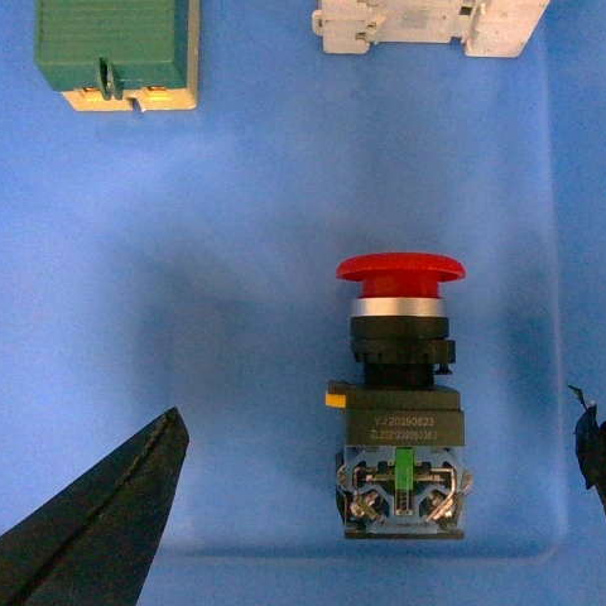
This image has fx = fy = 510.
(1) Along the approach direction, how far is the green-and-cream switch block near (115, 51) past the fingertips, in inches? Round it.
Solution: approximately 4 inches
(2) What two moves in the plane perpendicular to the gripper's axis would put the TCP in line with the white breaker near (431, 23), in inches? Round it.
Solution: 1 inch right, 3 inches up
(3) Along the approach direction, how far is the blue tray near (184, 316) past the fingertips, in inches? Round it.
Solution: approximately 3 inches
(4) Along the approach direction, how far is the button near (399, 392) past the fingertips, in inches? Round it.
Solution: approximately 1 inch
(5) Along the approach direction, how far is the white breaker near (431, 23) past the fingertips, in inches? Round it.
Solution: approximately 5 inches
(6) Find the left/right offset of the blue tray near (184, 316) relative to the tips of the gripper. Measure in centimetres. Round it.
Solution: 6 centimetres left
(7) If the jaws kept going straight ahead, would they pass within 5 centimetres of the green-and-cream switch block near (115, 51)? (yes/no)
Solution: no
